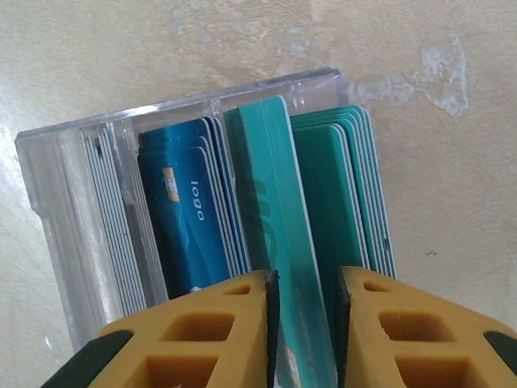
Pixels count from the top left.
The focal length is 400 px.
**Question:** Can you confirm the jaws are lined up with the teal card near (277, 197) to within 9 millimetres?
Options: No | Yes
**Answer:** No

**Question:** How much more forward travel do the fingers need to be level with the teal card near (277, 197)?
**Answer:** 1.0 centimetres.

